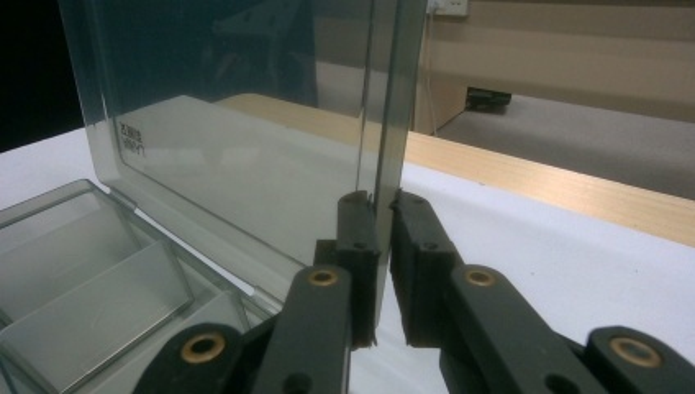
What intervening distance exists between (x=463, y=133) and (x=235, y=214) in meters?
1.827

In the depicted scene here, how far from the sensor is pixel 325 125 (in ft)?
0.389

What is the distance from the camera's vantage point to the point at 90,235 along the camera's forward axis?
0.176 metres

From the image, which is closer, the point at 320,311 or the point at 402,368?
the point at 320,311

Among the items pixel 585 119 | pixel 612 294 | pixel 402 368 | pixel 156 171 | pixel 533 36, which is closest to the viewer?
pixel 402 368

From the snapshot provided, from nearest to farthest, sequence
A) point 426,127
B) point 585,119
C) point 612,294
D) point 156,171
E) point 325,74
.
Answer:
point 325,74
point 612,294
point 156,171
point 426,127
point 585,119

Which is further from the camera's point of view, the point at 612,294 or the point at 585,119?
the point at 585,119

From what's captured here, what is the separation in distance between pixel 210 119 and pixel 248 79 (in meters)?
0.037

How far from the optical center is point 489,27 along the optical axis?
4.384 ft

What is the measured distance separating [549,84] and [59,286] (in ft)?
4.988

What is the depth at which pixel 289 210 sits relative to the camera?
0.495 feet

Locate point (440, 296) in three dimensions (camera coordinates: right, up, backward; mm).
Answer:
(20, -21, -76)

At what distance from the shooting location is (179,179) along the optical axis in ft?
0.617

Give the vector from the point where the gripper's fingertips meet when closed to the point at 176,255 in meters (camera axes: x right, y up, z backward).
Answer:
(-0.085, -0.017, -0.046)

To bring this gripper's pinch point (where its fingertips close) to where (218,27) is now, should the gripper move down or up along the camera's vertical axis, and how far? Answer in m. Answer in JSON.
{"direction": "up", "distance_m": 0.076}

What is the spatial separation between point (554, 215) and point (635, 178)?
1600 mm

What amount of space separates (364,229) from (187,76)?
0.130 metres

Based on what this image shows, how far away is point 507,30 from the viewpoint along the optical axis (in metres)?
1.307

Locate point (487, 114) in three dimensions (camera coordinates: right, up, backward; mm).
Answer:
(817, 485, -2047)

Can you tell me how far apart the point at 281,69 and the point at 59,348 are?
135mm

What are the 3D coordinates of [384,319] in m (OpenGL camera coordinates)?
(0.018, -0.057, -0.169)

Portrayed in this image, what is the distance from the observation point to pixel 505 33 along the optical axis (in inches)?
51.73

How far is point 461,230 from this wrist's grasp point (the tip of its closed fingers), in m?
0.123

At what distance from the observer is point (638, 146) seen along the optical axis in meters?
1.645

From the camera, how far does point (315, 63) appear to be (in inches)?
4.34

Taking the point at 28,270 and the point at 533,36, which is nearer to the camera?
the point at 28,270

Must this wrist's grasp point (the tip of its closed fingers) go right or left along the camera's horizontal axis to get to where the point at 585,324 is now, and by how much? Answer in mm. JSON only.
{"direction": "right", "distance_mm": 100}
